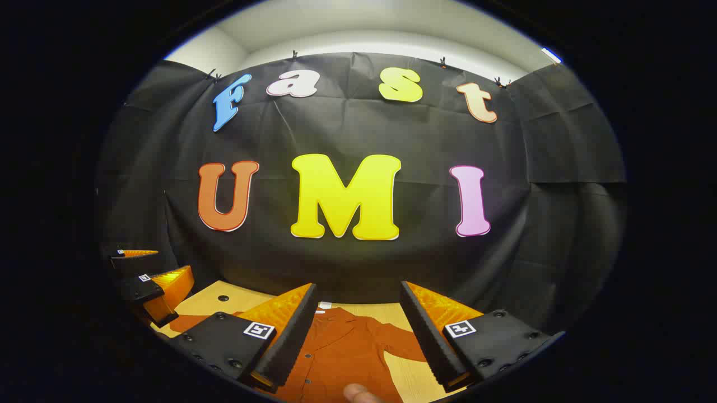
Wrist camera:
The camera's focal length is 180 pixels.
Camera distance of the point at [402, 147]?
0.619 m
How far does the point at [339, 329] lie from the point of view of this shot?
0.465 m
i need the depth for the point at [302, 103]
0.582 m
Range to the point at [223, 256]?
0.567 m
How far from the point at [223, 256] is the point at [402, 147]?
0.882 m
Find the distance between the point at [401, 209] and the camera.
0.602 m
